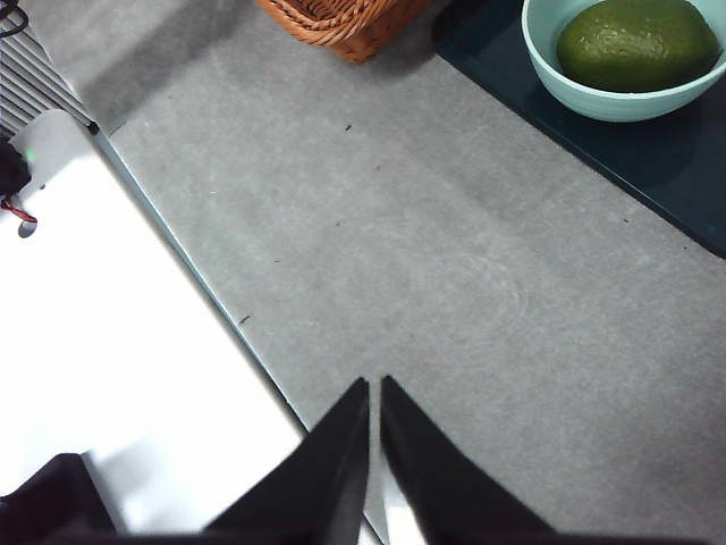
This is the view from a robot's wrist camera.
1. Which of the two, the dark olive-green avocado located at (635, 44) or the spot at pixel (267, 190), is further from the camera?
The spot at pixel (267, 190).
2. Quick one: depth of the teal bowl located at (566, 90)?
28.3 centimetres.
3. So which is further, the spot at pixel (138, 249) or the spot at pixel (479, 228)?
The spot at pixel (138, 249).
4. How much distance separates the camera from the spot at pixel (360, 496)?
10.4 centimetres.
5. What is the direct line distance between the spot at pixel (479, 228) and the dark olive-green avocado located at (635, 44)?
13.0 centimetres.
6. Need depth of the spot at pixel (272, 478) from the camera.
7.9 centimetres.
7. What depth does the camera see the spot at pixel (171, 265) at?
37.9 centimetres.
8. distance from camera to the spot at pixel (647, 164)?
30.8 centimetres.
